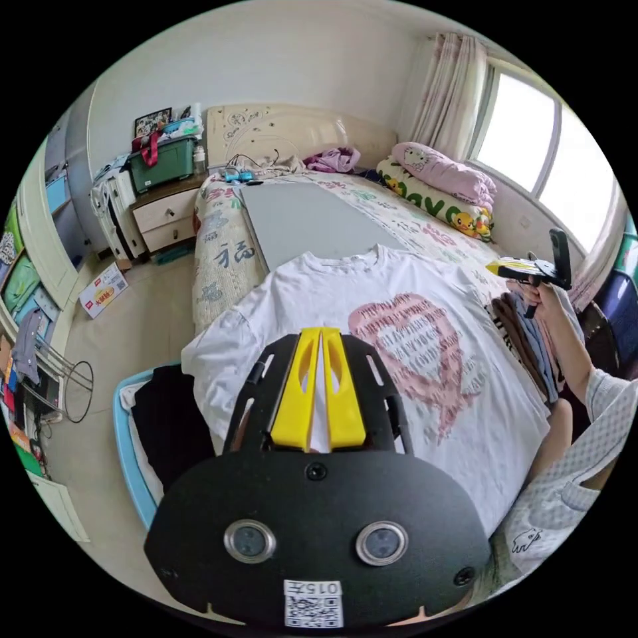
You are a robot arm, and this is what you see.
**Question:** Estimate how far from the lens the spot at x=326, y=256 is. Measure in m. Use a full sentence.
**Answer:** The distance between the lens and the spot at x=326, y=256 is 0.495 m.

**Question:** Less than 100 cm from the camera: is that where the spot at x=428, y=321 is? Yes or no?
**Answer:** yes

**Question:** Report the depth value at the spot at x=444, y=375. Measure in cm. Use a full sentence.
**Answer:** In camera coordinates, the spot at x=444, y=375 has a depth of 31.7 cm.

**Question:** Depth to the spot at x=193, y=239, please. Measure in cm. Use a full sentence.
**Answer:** From the lens, the spot at x=193, y=239 is about 116.4 cm away.

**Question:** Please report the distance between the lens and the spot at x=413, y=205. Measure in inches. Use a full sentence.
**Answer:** In this image, the depth of the spot at x=413, y=205 is roughly 44.5 in.

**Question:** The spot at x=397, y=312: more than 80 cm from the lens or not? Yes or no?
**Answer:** no

